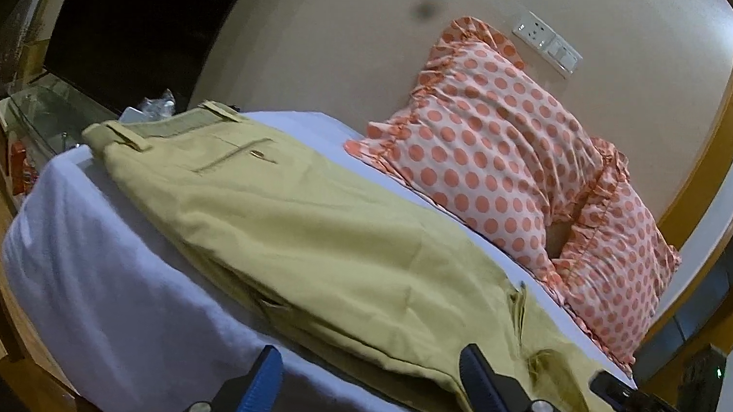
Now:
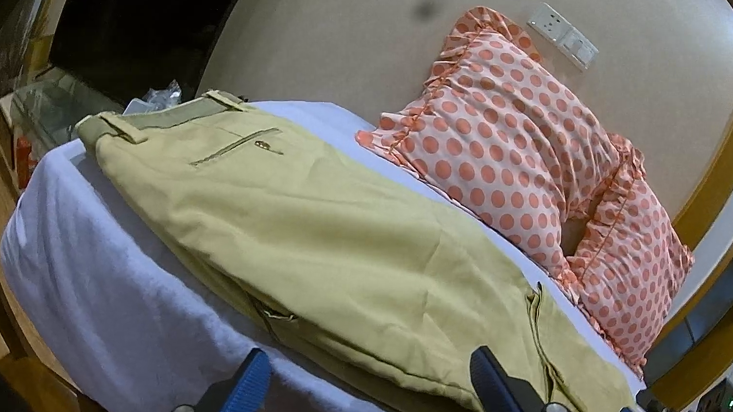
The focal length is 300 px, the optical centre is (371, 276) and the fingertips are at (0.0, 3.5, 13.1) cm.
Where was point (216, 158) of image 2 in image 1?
[215, 166]
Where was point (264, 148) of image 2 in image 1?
[258, 157]
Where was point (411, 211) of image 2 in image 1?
[395, 214]
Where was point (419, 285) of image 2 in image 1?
[403, 281]
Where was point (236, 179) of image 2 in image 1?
[234, 184]
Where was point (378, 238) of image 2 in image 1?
[364, 239]
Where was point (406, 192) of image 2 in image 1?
[391, 197]
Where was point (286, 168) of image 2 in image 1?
[279, 175]
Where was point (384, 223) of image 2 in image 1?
[370, 225]
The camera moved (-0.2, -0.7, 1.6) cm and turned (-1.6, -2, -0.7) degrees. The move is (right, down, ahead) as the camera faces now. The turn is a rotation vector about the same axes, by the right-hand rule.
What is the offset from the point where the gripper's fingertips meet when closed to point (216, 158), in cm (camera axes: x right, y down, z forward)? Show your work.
In image 1: (215, 166)
Lens distortion: too large to triangulate
Depth by eye ≈ 15.3 cm
Right of the camera ≈ -9.4 cm
Down from the camera ≈ -7.1 cm
From the fingertips = (right, down, depth) − fingertips = (-9.4, -7.1, 15.3) − (0.0, 3.5, 13.1) = (-9.4, -10.6, 2.2) cm
Between the fingers? no
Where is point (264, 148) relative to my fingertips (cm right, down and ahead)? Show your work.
In image 1: (258, 157)
Lens distortion: too large to triangulate
Depth by eye ≈ 19.1 cm
Right of the camera ≈ -7.7 cm
Down from the camera ≈ -9.2 cm
From the fingertips = (right, down, depth) − fingertips = (-7.7, -9.2, 19.1) − (0.0, 3.5, 13.1) = (-7.7, -12.7, 6.0) cm
Between the fingers? no
